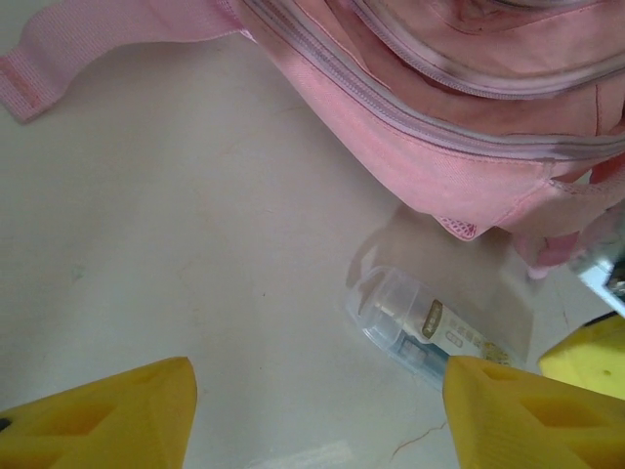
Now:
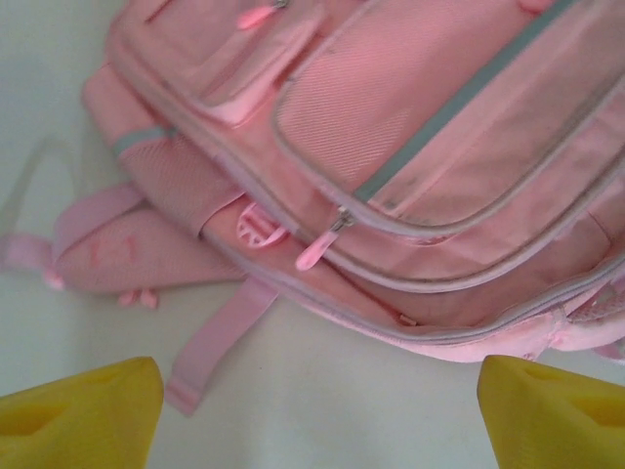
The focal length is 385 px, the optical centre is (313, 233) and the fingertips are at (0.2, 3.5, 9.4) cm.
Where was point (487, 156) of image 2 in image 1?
out of view
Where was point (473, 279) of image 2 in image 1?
[500, 81]
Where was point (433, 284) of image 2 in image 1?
[455, 67]
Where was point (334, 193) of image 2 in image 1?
out of view
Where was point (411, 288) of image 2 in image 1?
[426, 65]
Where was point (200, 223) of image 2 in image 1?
out of view
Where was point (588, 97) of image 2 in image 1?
out of view
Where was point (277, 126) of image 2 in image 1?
out of view
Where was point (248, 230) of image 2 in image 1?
out of view
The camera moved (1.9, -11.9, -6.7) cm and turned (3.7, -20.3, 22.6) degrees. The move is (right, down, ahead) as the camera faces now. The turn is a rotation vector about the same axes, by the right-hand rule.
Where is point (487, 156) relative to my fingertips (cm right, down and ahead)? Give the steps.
Match in image 1: out of view, so can't triangulate
Estimated depth: about 20.3 cm
Right of the camera = (x - centre x) * depth / focal length = (487 - 313) * 20.3 / 385 = 9.2 cm
Down from the camera = (y - centre y) * depth / focal length = (156 - 233) * 20.3 / 385 = -4.1 cm
Offset = (right, down, depth) - fingertips = (9.2, -4.1, 20.3) - (0.2, 3.5, 9.4) = (9.0, -7.6, 10.9) cm
Between the fingers? no
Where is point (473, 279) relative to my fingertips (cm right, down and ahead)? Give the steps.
Match in image 1: (500, 81)
Lens distortion: small
With the camera's turn undone = (500, 81) rotated by (-3.7, 20.3, -22.6) degrees = (603, -26)
Parallax in y = -26 - 279 = -305 px
Pixels from centre = -26 - 233 = -259 px
Depth = (focal length * move down - pixels from centre * move ahead) / parallax = (385 * (-11.9) - (-259) * (-6.7)) / (-305) = (-4581.5 - 1735.3) / (-305) = -6316.8 / (-305) = 20.7 cm
Right of the camera = (x - centre x) * depth / focal length = (473 - 313) * 20.7 / 385 = 8.6 cm
Down from the camera = (y - centre y) * depth / focal length = (279 - 233) * 20.7 / 385 = 2.5 cm
Offset = (right, down, depth) - fingertips = (8.6, 2.5, 20.7) - (0.2, 3.5, 9.4) = (8.4, -1.0, 11.3) cm
Between the fingers? no
